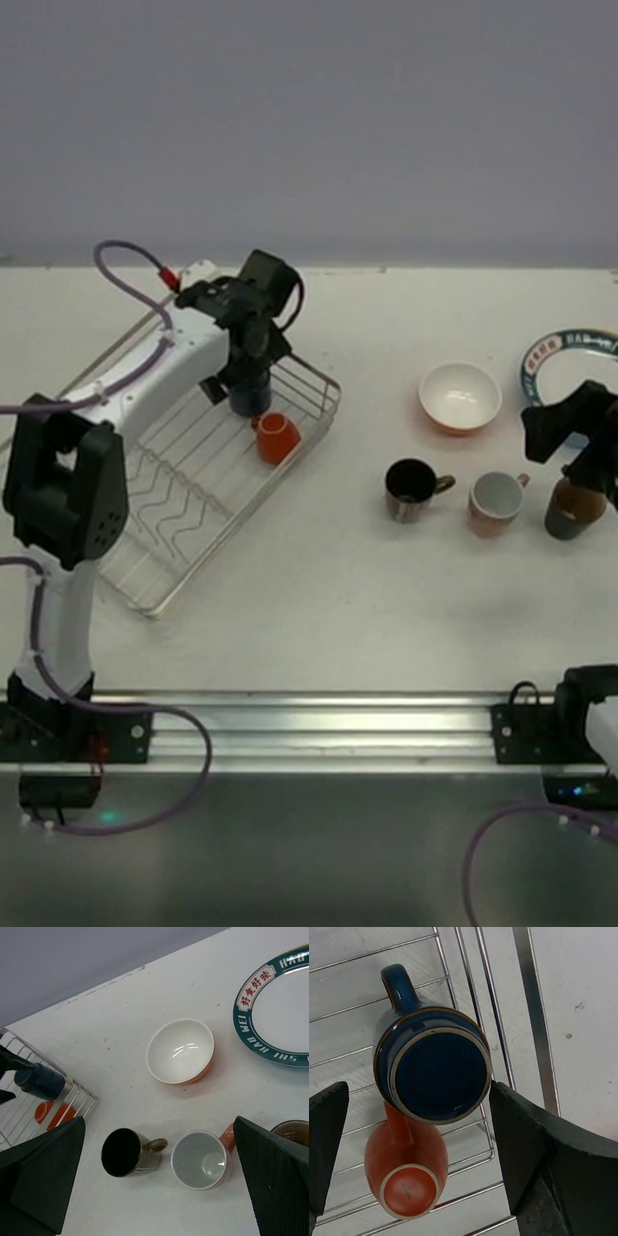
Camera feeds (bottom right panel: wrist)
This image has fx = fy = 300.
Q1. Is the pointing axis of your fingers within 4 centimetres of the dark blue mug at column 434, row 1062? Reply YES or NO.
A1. YES.

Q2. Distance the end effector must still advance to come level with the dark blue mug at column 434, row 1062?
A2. Roughly 1.1 centimetres.

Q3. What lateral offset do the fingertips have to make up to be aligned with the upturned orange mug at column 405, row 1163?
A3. 0.9 centimetres to the left.

